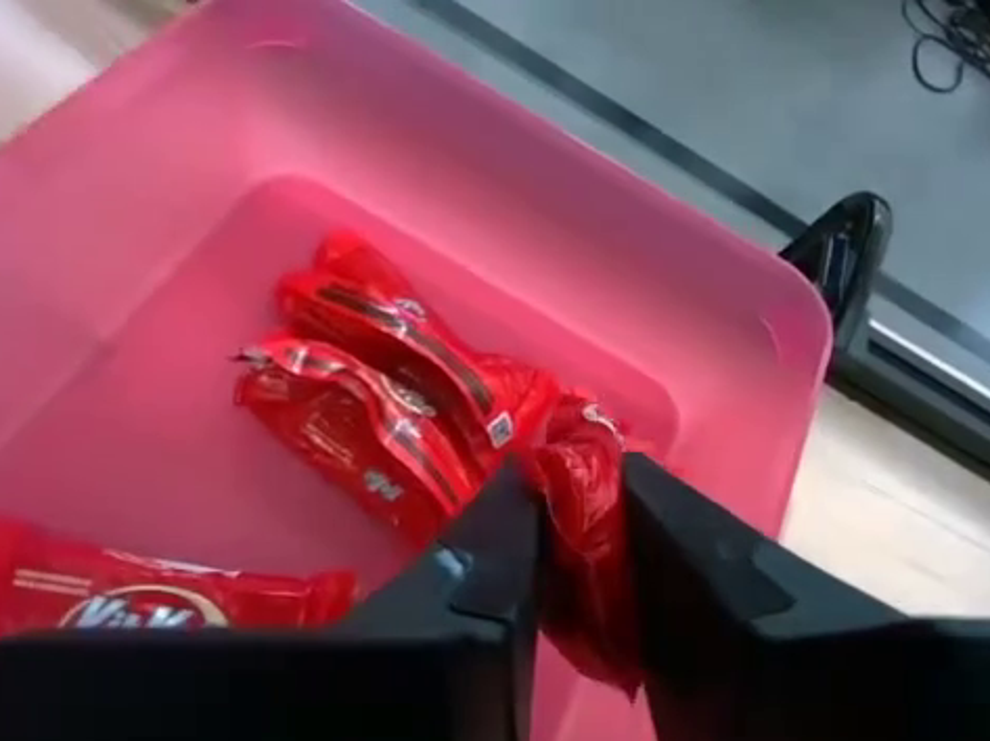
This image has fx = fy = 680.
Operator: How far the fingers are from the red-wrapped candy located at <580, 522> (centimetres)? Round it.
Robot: about 2 centimetres
